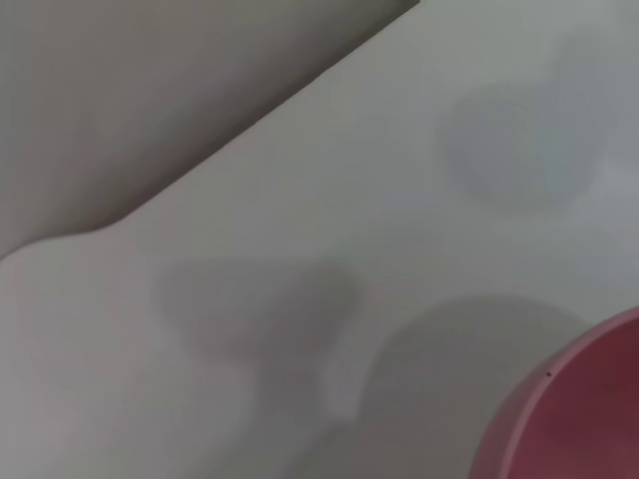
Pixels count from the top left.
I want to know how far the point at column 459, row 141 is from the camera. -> 346mm
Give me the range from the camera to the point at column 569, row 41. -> 370mm
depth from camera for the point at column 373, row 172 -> 342mm
